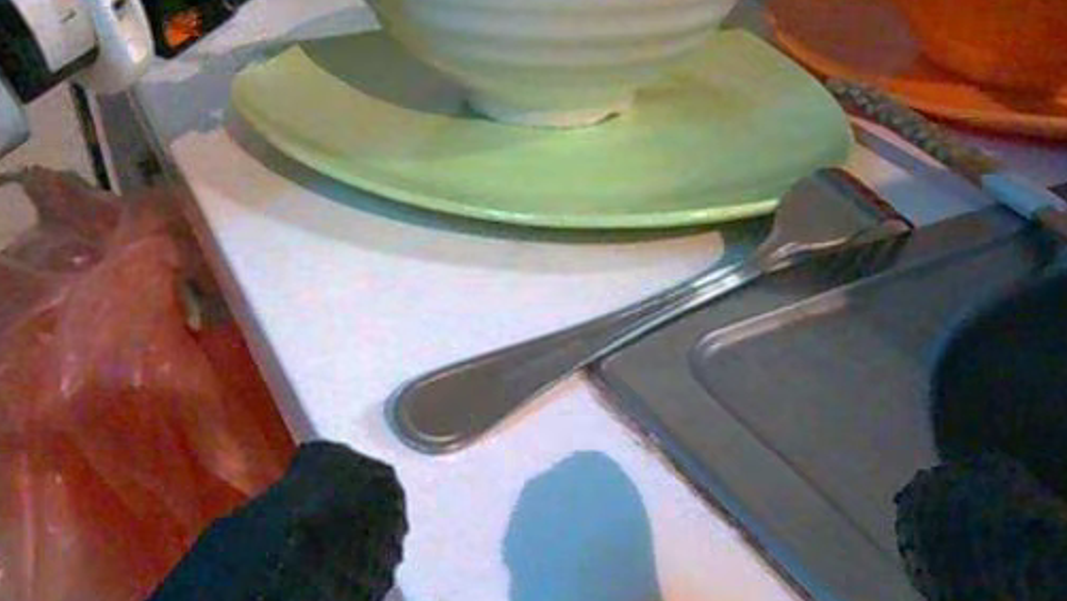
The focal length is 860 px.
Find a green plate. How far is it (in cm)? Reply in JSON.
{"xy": [565, 150], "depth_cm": 30.5}
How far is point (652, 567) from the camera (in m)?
0.168
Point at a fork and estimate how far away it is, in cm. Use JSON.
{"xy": [631, 322], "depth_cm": 22.3}
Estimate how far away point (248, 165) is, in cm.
30.0
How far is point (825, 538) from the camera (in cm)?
17.3
